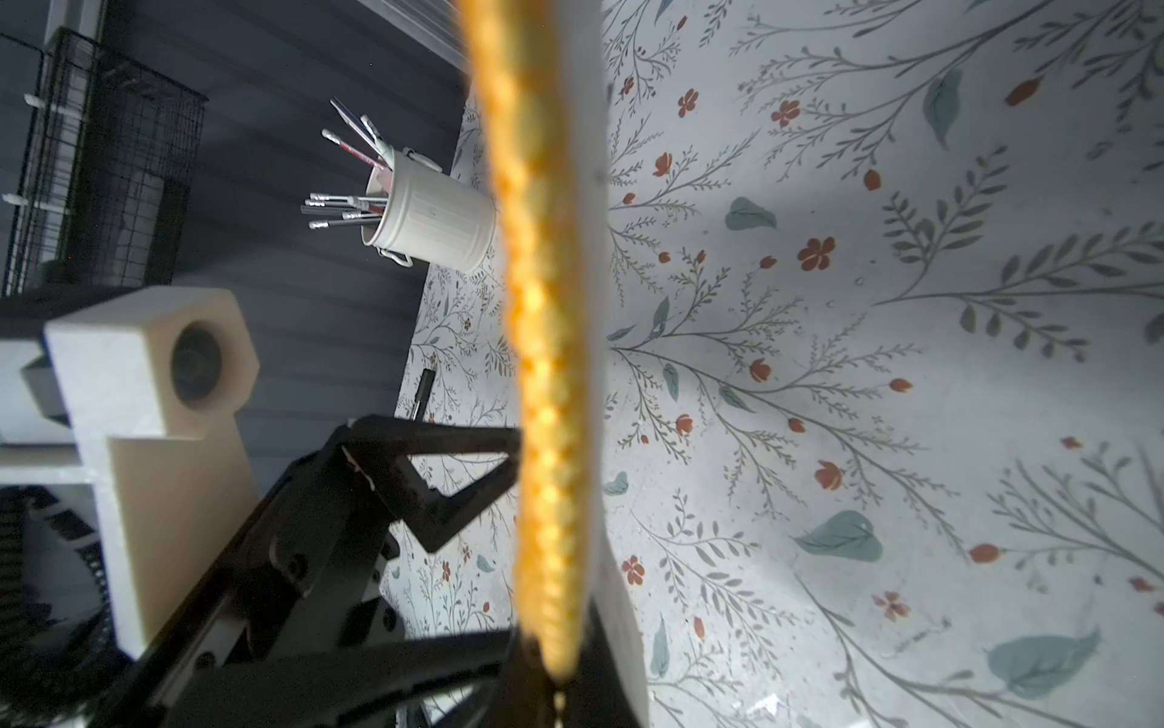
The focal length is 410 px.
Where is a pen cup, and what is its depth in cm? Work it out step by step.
Location: (438, 223)
Opposite edges: (366, 190), (486, 252)
Size in pixels = √((486 - 366)² + (252 - 190)²) = 135 px
Real size ≈ 14.7 cm
Depth = focal length × real size / size in pixels = 410 × 14.7 / 135 = 44.6 cm
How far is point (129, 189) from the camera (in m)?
0.437
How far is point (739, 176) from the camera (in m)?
0.239
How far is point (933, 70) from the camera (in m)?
0.176
